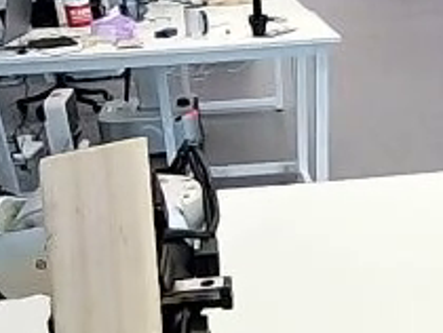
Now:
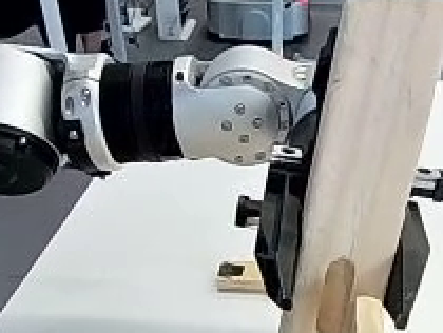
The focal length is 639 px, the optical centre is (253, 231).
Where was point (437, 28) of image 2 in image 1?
moved
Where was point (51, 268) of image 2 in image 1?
out of view
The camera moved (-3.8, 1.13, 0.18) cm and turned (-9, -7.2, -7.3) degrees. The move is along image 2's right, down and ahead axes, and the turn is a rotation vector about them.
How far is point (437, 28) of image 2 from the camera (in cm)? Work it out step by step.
In image 1: it moved, so can't triangulate
Depth ≈ 20.4 cm
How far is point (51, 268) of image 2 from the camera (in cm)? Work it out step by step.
In image 1: out of view, so can't triangulate
Depth ≈ 47.5 cm
